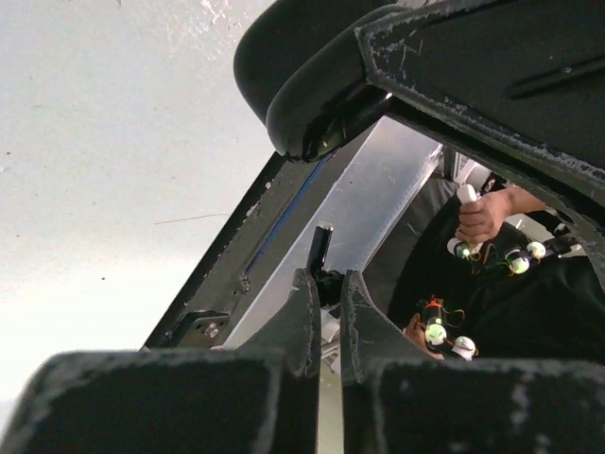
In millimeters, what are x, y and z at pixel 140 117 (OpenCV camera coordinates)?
(-82, -55, 214)

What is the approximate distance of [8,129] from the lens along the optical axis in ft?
0.557

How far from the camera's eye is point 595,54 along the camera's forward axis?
0.085 meters

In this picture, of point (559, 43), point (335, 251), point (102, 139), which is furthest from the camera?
point (335, 251)

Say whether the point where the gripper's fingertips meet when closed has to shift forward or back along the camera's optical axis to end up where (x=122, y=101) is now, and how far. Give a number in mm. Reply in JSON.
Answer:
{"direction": "forward", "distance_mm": 53}

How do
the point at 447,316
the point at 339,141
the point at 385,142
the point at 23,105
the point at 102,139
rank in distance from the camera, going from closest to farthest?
the point at 339,141
the point at 23,105
the point at 102,139
the point at 385,142
the point at 447,316

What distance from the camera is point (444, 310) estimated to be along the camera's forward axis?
0.943m

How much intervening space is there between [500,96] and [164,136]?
0.628 ft

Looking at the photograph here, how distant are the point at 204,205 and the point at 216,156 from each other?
1.58 inches

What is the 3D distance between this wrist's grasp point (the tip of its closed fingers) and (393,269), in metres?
0.862

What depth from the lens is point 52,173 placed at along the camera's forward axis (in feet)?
0.641

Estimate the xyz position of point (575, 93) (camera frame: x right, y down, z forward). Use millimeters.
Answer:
(62, -30, 87)

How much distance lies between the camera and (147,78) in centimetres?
20.4

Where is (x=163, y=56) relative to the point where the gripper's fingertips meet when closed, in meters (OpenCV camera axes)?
(-0.079, -0.102, 0.055)

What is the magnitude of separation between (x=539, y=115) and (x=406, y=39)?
0.116 feet

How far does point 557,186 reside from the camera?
4.26 inches

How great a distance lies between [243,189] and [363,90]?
23.7 centimetres

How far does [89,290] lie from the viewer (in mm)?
259

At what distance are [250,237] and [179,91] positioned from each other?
17.9 centimetres

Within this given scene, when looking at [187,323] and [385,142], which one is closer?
[187,323]

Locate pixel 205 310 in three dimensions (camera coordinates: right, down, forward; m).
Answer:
(-0.091, 0.079, 0.394)

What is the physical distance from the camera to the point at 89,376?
3.5cm

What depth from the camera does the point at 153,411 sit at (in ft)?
0.107

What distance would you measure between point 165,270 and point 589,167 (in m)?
0.282

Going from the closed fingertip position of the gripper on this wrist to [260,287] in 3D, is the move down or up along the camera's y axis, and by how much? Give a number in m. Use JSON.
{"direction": "down", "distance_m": 0.048}

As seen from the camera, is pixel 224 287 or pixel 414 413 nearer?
pixel 414 413
